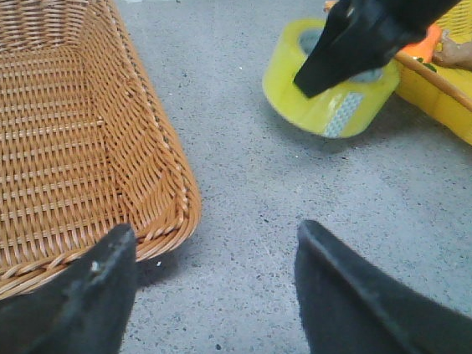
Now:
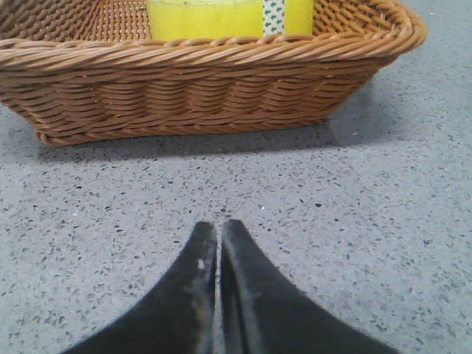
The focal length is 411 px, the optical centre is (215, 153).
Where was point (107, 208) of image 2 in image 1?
out of view
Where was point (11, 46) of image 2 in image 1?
out of view
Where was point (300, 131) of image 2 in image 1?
hidden
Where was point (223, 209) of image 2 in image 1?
out of view
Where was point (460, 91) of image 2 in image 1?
[248, 188]
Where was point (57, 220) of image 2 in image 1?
out of view
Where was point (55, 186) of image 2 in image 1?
out of view
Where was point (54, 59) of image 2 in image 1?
out of view
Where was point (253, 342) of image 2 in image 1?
on the gripper
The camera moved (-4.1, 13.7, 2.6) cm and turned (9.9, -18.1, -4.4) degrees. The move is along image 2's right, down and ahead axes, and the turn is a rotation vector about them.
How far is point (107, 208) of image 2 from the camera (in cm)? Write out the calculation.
Match in image 1: out of view, so can't triangulate
Depth ≈ 19.4 cm
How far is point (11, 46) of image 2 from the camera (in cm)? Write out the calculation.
Match in image 1: out of view, so can't triangulate
Depth ≈ 17.9 cm
